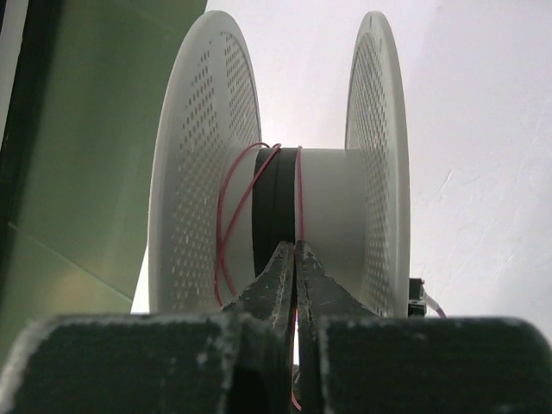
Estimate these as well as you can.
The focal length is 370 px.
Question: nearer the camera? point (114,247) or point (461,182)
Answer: point (461,182)

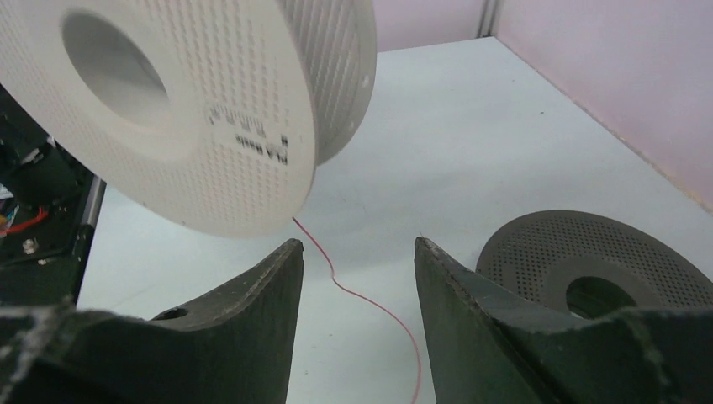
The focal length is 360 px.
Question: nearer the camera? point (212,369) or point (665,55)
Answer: point (212,369)

